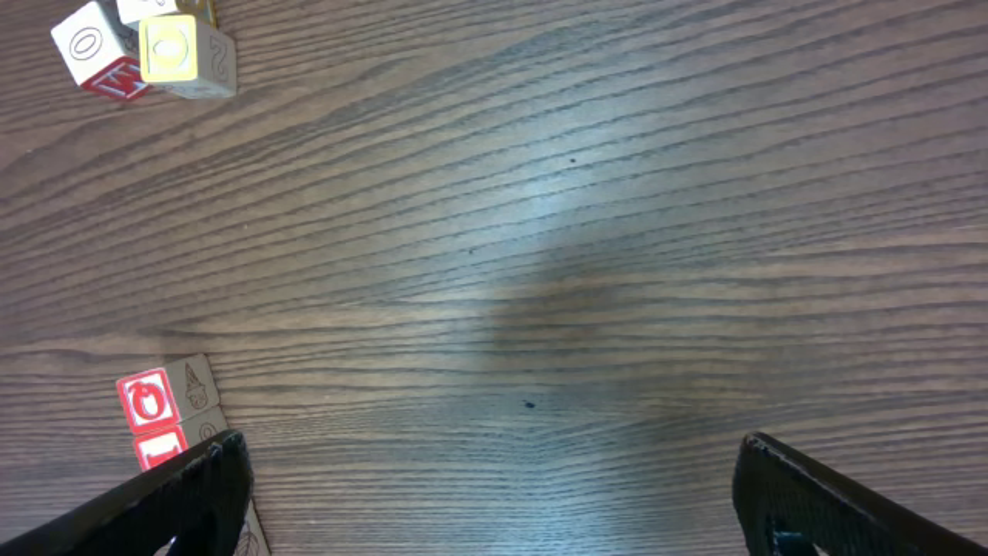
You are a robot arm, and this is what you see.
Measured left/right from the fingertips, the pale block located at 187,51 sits 14.2 cm to the left.
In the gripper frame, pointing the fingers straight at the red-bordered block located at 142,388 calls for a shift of 17.5 cm to the left and 8.4 cm down.
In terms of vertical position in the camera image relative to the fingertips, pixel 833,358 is further up.
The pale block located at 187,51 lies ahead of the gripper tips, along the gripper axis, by 18.2 cm.
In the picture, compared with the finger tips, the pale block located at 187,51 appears higher.
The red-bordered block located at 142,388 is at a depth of 24.9 cm.
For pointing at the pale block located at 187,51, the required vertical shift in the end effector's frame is up.
